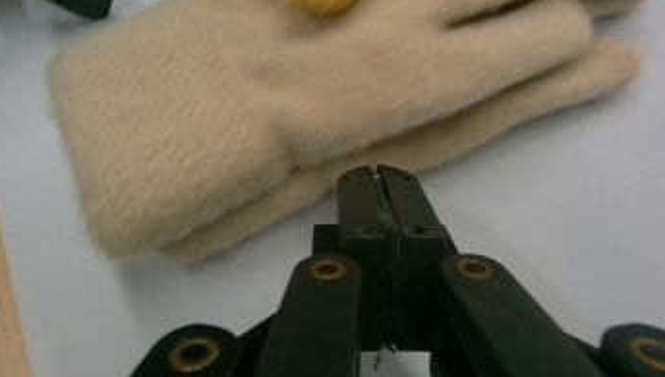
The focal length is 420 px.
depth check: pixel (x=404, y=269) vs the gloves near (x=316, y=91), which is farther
the gloves near (x=316, y=91)
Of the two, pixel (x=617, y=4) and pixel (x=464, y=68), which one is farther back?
pixel (x=617, y=4)
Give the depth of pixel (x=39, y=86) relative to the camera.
18.1 cm
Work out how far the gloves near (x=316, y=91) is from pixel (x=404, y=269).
6.4 cm
